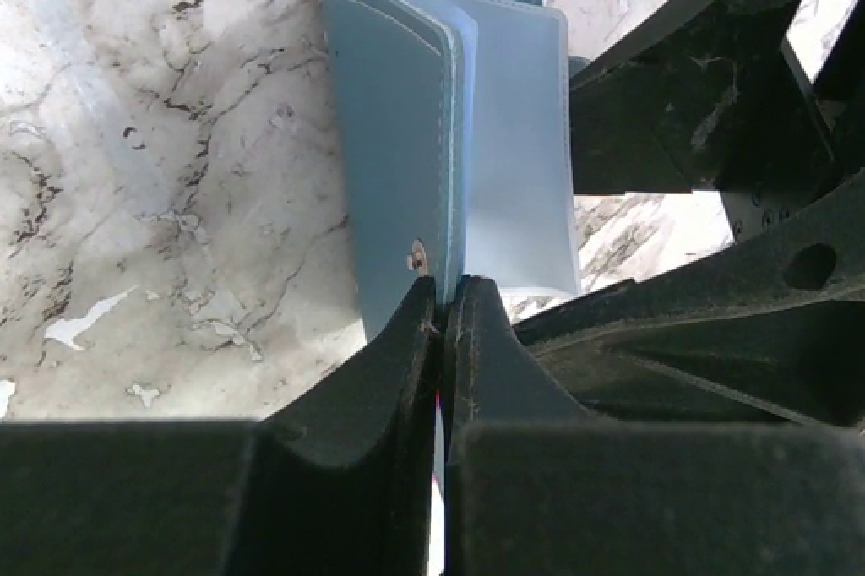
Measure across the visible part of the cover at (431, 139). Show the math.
Physical span ~ 5.7 cm
Edges: (342, 151), (568, 123)
Span in pixels = sqrt((568 - 342)**2 + (151 - 123)**2) = 228 px
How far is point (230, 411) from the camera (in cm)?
19.6
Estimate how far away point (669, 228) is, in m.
0.347
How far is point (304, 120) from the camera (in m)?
0.192
